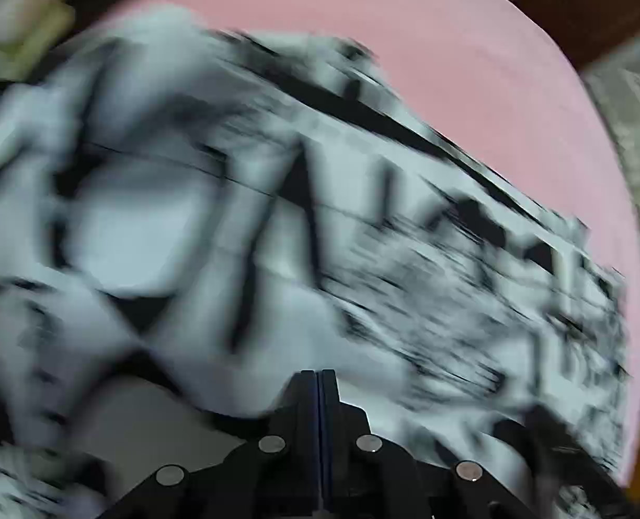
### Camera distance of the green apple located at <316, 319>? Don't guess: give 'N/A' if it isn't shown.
N/A

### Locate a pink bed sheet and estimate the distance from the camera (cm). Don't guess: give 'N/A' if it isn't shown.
<361, 24>, 25.0 centimetres

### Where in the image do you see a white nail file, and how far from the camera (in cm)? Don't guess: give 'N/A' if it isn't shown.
N/A

